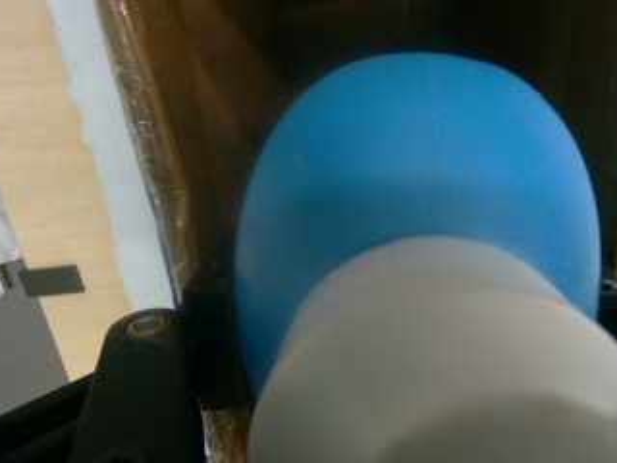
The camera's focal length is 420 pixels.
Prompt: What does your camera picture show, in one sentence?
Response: It shows a blue, bottle-like object with a whitish top close to the camera, beside black gripper parts and over a dark brown box-like space.

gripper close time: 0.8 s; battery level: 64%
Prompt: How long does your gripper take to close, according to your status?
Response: 0.8 s

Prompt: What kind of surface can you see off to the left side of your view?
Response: It is a light, wood-coloured surface.

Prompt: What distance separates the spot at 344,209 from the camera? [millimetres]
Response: Approximately 79 mm

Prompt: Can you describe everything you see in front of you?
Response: A rounded blue object with a large whitish cap-like part fills much of the view, held close to the camera near black gripper parts. Behind it is a dark brown box-like space with shiny clear tape or plastic along its edge. On the left there is a light wood-coloured surface with a pale strip and some grey areas.

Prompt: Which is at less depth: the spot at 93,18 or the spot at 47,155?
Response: The spot at 93,18

